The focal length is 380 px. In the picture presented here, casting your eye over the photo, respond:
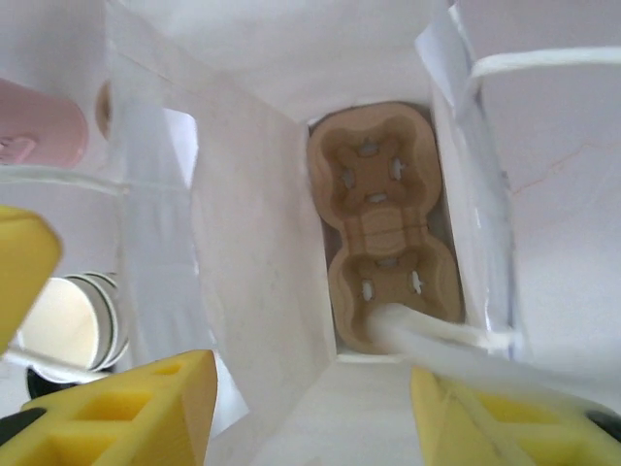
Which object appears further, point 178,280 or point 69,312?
point 69,312

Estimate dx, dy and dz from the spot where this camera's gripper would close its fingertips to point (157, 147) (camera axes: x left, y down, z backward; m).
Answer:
(0.069, -0.072, -0.077)

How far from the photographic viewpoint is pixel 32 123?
0.410m

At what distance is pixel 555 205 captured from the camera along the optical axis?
13.02 inches

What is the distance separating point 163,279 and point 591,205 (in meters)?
0.346

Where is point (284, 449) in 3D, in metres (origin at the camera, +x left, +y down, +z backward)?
(0.013, 0.116, -0.203)

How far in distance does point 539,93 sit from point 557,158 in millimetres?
59

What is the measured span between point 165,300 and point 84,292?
0.178 meters

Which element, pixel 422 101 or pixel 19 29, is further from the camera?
pixel 19 29

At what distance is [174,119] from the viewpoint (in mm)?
179

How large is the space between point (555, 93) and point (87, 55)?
525 mm

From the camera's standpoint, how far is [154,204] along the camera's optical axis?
0.167 m

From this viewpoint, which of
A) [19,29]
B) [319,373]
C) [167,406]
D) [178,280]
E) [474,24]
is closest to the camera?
[167,406]

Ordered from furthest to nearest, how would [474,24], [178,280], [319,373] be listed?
[474,24], [319,373], [178,280]

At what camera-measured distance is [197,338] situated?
0.182m

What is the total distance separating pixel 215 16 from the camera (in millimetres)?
165

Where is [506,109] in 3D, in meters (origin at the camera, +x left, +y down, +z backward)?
(-0.178, -0.111, -0.340)

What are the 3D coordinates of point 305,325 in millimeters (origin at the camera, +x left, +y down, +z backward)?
(3, 72, -298)

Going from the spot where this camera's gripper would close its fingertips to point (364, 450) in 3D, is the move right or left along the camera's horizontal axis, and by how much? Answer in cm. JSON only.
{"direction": "right", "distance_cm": 2.7}

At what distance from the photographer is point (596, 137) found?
0.321 metres

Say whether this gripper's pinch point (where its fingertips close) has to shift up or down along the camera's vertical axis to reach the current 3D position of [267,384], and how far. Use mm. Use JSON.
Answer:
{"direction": "down", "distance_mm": 58}

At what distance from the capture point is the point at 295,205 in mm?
313

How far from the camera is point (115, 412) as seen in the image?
2.87 inches

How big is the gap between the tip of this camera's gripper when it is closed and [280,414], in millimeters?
160

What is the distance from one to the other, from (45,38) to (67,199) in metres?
0.214

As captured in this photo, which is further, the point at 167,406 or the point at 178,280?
the point at 178,280

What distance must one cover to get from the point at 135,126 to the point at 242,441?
16.1 cm
